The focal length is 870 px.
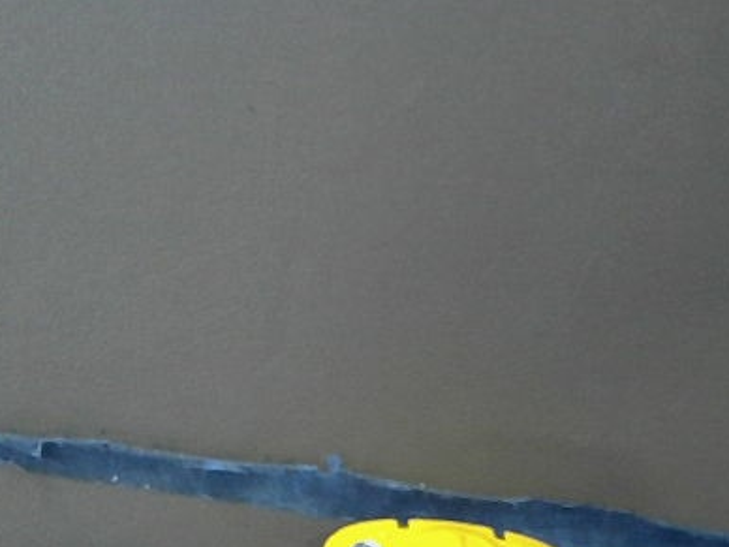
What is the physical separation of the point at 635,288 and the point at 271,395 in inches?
2.87

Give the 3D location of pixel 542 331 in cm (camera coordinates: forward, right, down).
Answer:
(16.9, 3.4, 1.1)

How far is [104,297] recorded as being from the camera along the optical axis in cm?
16.6

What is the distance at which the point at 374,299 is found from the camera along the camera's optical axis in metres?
0.168

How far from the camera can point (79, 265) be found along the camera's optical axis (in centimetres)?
16.6

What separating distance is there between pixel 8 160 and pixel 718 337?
14.1 cm

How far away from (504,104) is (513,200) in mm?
19

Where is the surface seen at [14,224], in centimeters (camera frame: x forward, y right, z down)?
(16.6, -6.7, -0.9)

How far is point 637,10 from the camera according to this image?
17.1cm

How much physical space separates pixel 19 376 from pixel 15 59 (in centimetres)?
6.1

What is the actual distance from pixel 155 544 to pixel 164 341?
38 mm

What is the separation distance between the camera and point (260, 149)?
0.551ft

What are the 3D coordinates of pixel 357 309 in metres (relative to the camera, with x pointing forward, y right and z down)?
(0.167, -0.001, 0.007)

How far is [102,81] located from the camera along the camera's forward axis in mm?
167

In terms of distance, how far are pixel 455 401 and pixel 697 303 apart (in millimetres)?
51

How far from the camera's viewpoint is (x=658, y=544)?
0.168 meters

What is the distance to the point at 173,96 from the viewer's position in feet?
0.550

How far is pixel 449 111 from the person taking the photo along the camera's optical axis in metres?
0.170
